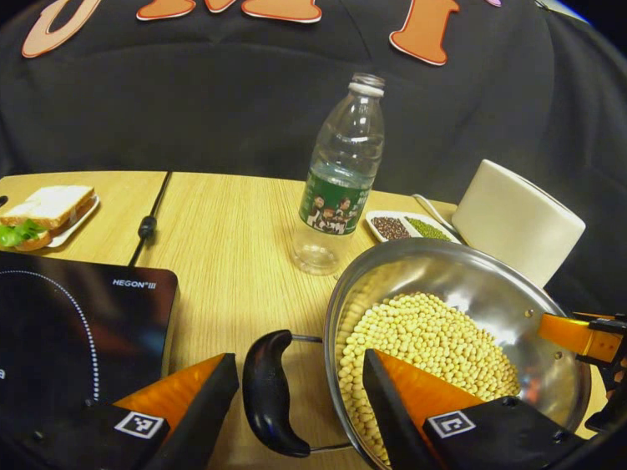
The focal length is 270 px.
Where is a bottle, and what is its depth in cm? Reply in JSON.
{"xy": [348, 149], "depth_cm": 21.2}
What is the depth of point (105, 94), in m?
0.350
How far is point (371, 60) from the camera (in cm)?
39.5
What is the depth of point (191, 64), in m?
0.362
